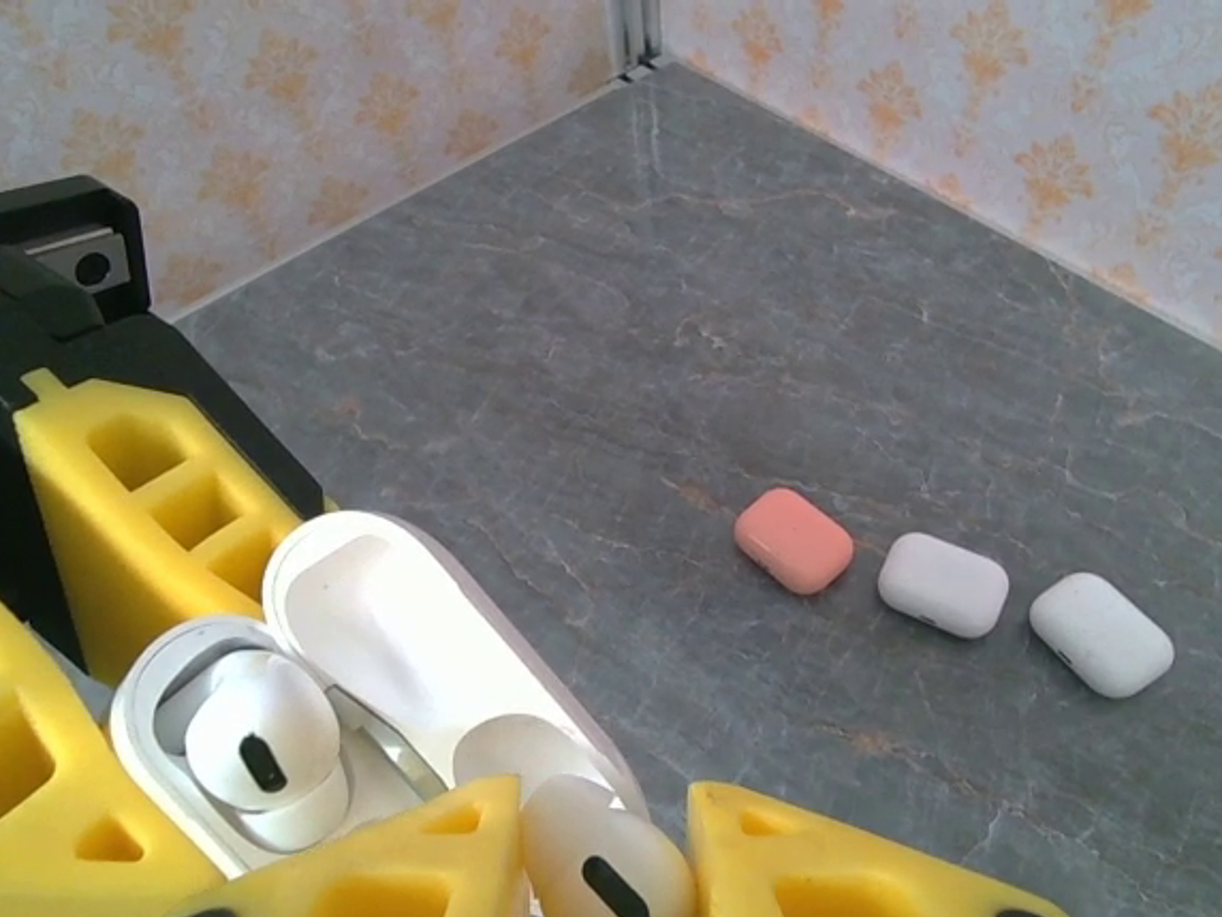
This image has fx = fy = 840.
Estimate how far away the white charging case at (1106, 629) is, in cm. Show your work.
Actual span: about 4.4 cm
Opposite edges: (1070, 668), (1131, 603)
Span in the image = sqrt((1131 - 1070)^2 + (668 - 603)^2) = 89 px
Depth = focal length * actual span / span in the image = 840 * 4.4 / 89 = 41.5 cm
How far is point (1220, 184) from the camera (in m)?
0.481
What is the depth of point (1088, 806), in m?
0.367
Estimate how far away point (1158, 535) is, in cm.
44.0
